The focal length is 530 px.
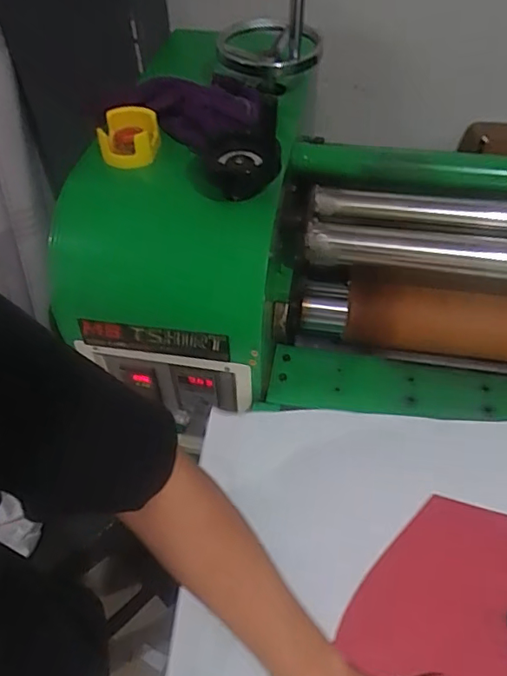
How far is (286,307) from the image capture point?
69.9 cm

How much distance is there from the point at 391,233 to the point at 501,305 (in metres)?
0.192

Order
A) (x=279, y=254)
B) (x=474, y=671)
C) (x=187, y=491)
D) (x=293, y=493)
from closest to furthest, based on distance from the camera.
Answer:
1. (x=187, y=491)
2. (x=474, y=671)
3. (x=293, y=493)
4. (x=279, y=254)

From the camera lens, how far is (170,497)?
0.409 m

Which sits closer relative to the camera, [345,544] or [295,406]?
[345,544]

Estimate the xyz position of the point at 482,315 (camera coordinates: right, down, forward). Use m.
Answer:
(0.307, -0.030, 0.708)

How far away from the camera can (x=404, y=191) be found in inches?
25.94

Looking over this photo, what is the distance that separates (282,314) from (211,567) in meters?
0.364

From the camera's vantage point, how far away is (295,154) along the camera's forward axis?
2.205ft

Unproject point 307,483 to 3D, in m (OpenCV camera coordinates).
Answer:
(0.064, 0.172, 0.625)

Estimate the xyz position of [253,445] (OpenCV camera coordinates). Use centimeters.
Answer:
(0.1, 13.4, 65.9)

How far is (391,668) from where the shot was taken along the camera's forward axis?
512 millimetres

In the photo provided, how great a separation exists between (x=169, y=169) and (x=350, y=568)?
0.503 metres

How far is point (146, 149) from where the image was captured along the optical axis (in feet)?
2.046

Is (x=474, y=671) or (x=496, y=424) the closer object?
(x=474, y=671)

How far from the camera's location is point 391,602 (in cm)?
55.2

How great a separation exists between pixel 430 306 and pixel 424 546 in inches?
12.00

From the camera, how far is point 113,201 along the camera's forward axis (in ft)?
2.230

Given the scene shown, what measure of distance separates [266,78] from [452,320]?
1.330ft

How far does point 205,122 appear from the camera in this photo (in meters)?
0.609

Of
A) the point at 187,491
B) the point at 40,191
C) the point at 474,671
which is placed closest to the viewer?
the point at 187,491

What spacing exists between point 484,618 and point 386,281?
398 millimetres
